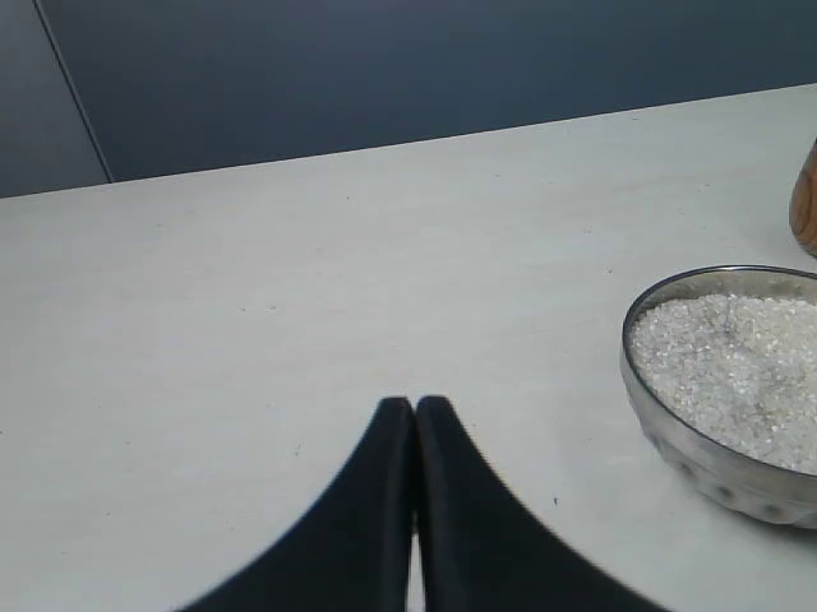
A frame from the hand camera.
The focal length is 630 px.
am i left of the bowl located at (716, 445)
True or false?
true
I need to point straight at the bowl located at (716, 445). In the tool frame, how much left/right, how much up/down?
right by 13.0 cm, down by 9.0 cm
